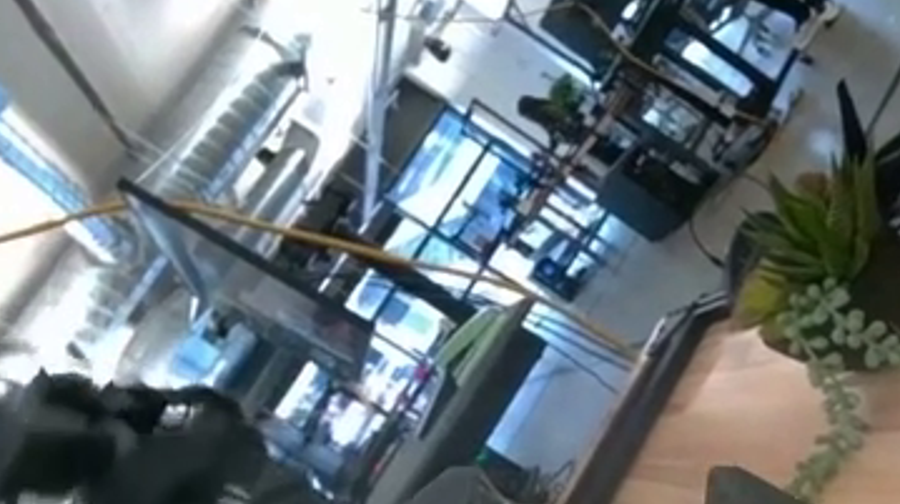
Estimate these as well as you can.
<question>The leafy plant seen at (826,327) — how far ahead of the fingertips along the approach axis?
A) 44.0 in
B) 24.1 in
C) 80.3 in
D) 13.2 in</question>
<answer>D</answer>
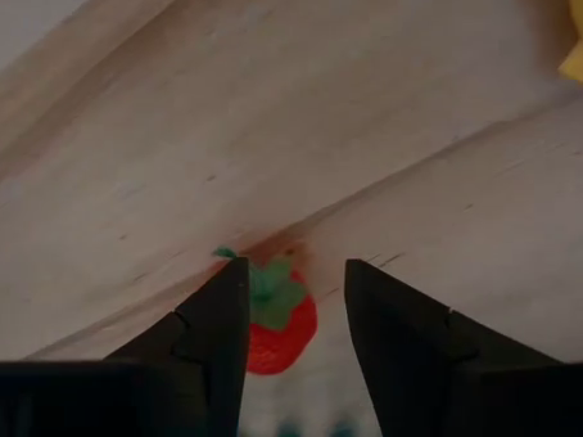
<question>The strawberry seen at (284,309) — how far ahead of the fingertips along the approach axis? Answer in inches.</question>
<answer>0.6 in</answer>
